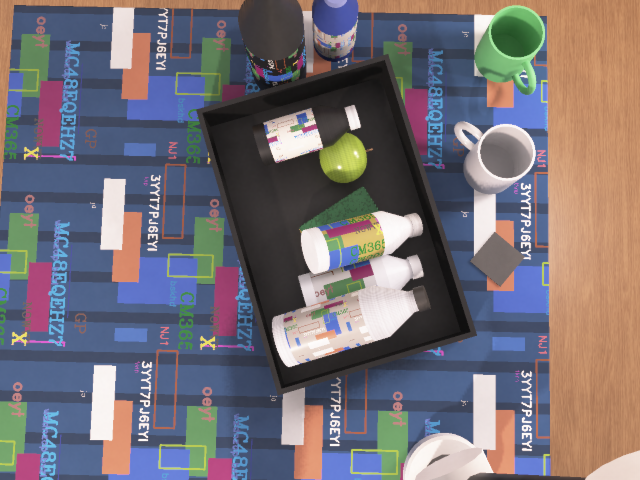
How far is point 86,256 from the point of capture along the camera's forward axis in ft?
3.538

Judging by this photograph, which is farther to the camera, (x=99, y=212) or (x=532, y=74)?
(x=99, y=212)

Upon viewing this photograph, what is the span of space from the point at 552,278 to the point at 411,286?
35.23 inches

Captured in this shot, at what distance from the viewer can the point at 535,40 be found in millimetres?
1046

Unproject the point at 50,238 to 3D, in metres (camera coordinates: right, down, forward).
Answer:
(-0.368, -0.002, 1.081)

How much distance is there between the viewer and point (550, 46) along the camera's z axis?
191.8 centimetres

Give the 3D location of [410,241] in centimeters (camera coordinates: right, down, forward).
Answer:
(12.3, 0.2, 107.5)

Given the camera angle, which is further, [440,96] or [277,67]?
[440,96]

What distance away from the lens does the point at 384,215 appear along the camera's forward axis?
99.6cm

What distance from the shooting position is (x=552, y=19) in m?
1.926

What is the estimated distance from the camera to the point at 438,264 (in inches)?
42.20

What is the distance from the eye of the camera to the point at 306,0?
6.346 feet

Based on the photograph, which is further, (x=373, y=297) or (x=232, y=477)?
(x=232, y=477)

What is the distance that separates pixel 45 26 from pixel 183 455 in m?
0.625

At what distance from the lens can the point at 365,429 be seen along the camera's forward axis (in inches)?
41.39

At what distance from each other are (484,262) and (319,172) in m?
0.256

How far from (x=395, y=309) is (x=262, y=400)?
0.802ft
